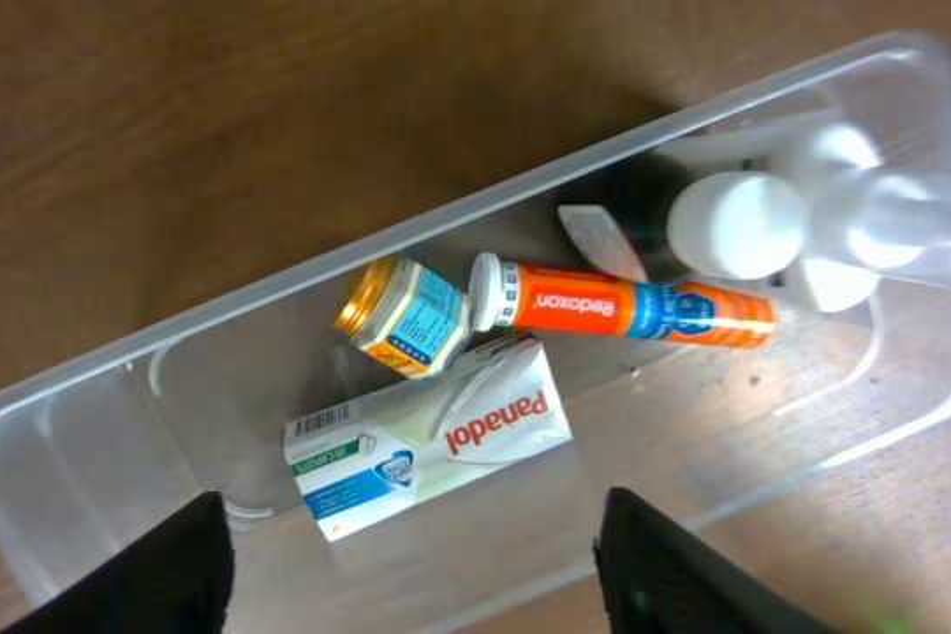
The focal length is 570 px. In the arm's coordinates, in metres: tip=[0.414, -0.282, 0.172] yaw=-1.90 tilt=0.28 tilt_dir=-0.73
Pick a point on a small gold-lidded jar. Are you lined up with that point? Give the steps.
Small gold-lidded jar: pixel (405, 309)
Where the gripper would land: (379, 335)
Error right in the image: about 0.010 m
Error up in the image: about 0.011 m
Image right, in the arm's axes = (cos(yaw), sin(yaw)) = (cos(-1.90), sin(-1.90)) = (-0.323, -0.946)
Image up, in the arm's axes = (-sin(yaw), cos(yaw)) = (0.946, -0.323)
Move = error right * image right + error up * image up = 0.010 * (-0.323, -0.946) + 0.011 * (0.946, -0.323) = (0.007, -0.013) m
New position = tip + move = (0.414, -0.282) + (0.007, -0.013) = (0.421, -0.295) m
Length of the move = sqrt(0.007^2 + (-0.013)^2) = 0.015 m
Lined up (within 0.02 m)? 0.015 < 0.02, so yes
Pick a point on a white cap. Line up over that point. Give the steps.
White cap: pixel (738, 212)
Where the gripper would land: (379, 335)
Error right in the image: about 0.095 m
Error up in the image: about 0.050 m
Image right, in the arm's axes = (cos(yaw), sin(yaw)) = (cos(-1.90), sin(-1.90)) = (-0.323, -0.946)
Image up, in the arm's axes = (-sin(yaw), cos(yaw)) = (0.946, -0.323)
Move = error right * image right + error up * image up = 0.095 * (-0.323, -0.946) + 0.050 * (0.946, -0.323) = (0.017, -0.106) m
New position = tip + move = (0.414, -0.282) + (0.017, -0.106) = (0.431, -0.388) m
Length of the move = sqrt(0.017^2 + (-0.106)^2) = 0.107 m
Lined up before the move (within 0.02 m)? 0.107 >= 0.02, so no
